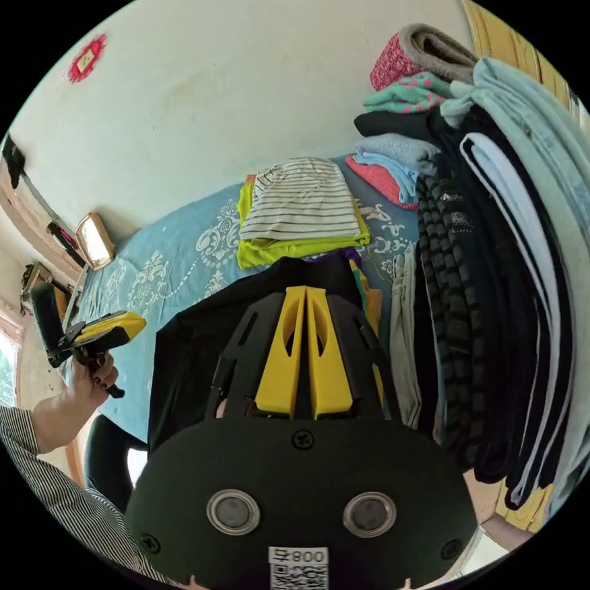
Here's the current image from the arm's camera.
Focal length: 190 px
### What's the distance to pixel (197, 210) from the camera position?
~77.1 centimetres

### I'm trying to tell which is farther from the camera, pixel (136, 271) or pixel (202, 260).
Pixel (136, 271)

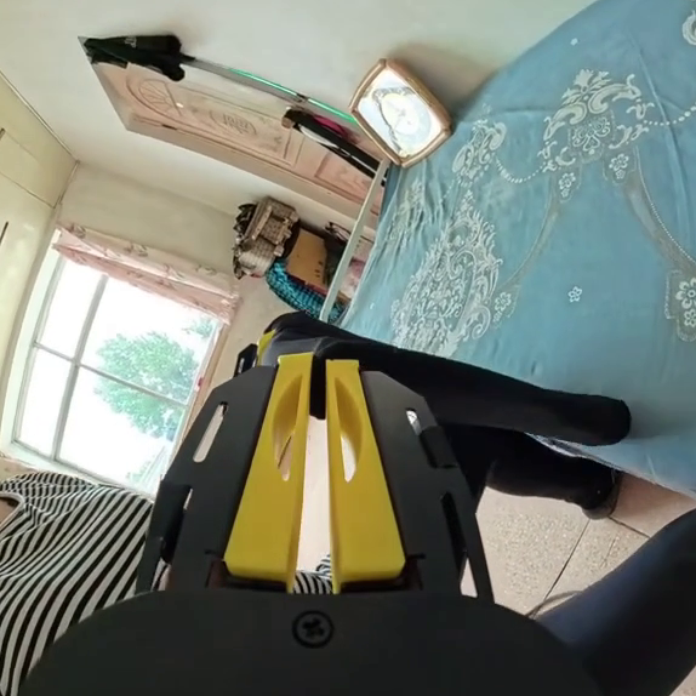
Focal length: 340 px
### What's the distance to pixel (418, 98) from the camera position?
~101.6 centimetres

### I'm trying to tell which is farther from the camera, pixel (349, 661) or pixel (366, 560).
Pixel (366, 560)

